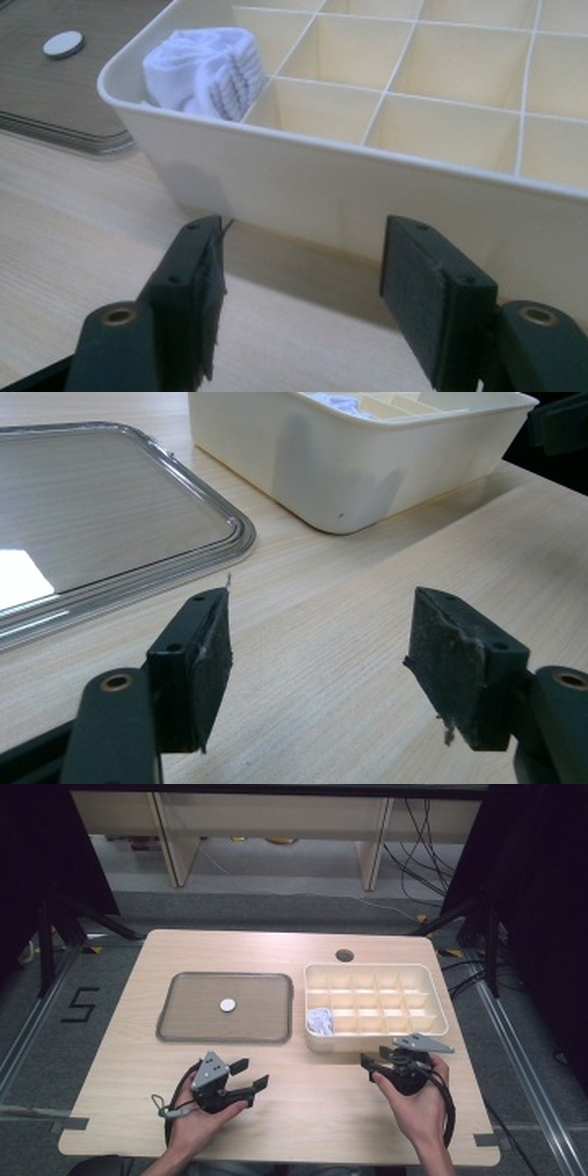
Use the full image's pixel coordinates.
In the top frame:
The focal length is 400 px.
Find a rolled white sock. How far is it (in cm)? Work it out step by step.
Pixel: (206, 68)
Endpoints: (142, 59), (267, 79)
Span in the image = √((267 - 142)² + (79 - 59)²) = 127 px
Physical span ≈ 6.5 cm
Distance from the camera = focal length · physical span / span in the image = 400 · 6.5 / 127 = 20.5 cm
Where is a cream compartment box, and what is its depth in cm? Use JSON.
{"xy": [428, 184], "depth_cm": 13.1}
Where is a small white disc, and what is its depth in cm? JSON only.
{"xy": [63, 45], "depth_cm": 35.1}
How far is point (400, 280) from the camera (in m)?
0.092
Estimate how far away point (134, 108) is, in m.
0.167
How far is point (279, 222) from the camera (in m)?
0.200
